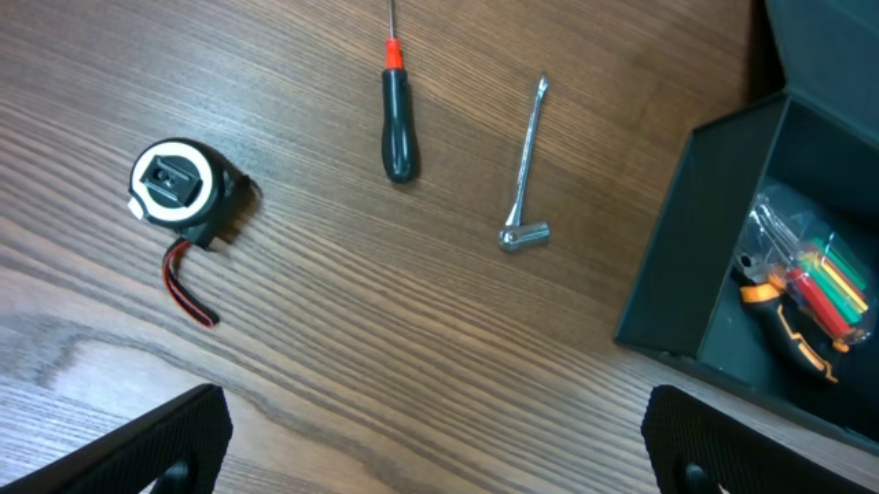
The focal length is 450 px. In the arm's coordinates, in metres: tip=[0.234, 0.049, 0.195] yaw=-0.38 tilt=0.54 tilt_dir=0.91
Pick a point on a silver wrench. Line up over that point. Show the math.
Silver wrench: at (517, 235)
Where the gripper would land: (387, 315)
Error right in the image ≈ 0.088 m
Error up in the image ≈ 0.055 m
Image right, in the arm's axes = (cos(yaw), sin(yaw)) = (cos(-0.38), sin(-0.38)) = (0.929, -0.371)
Image up, in the arm's axes = (-sin(yaw), cos(yaw)) = (0.371, 0.929)
Move = error right * image right + error up * image up = 0.088 * (0.929, -0.371) + 0.055 * (0.371, 0.929) = (0.102, 0.018) m
Target = tip + move = (0.234, 0.049) + (0.102, 0.018) = (0.336, 0.067) m
Length of the move = sqrt(0.102^2 + 0.018^2) = 0.104 m
Lined up to begin with (within 0.02 m)? 0.104 >= 0.02, so no
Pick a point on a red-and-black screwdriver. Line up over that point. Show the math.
Red-and-black screwdriver: at (398, 135)
Where the gripper would land: (387, 315)
Error right in the image ≈ 0.004 m
Error up in the image ≈ 0.119 m
Image right, in the arm's axes = (cos(yaw), sin(yaw)) = (cos(-0.38), sin(-0.38)) = (0.929, -0.371)
Image up, in the arm's axes = (-sin(yaw), cos(yaw)) = (0.371, 0.929)
Move = error right * image right + error up * image up = 0.004 * (0.929, -0.371) + 0.119 * (0.371, 0.929) = (0.048, 0.109) m
Target = tip + move = (0.234, 0.049) + (0.048, 0.109) = (0.282, 0.158) m
Length of the move = sqrt(0.048^2 + 0.109^2) = 0.119 m
Lined up to begin with (within 0.02 m)? 0.119 >= 0.02, so no
